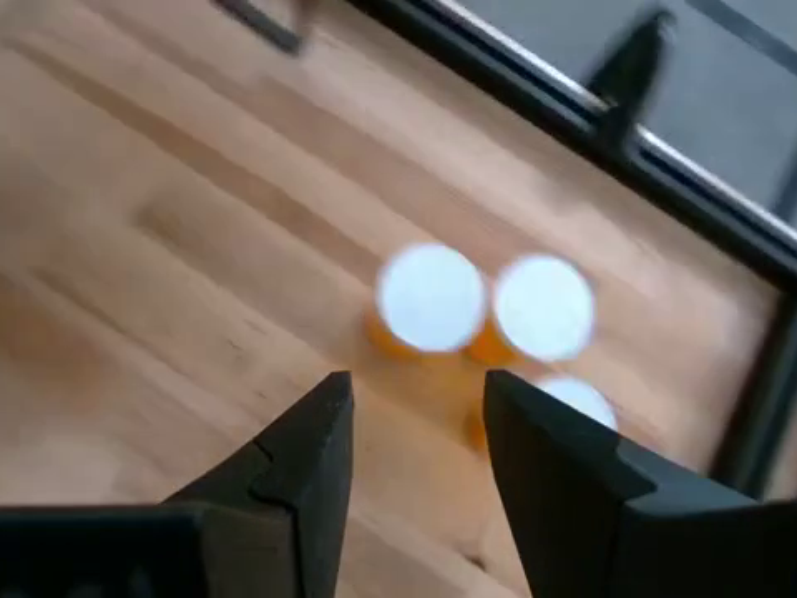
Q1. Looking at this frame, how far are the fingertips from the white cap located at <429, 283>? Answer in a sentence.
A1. I estimate 0.119 m.

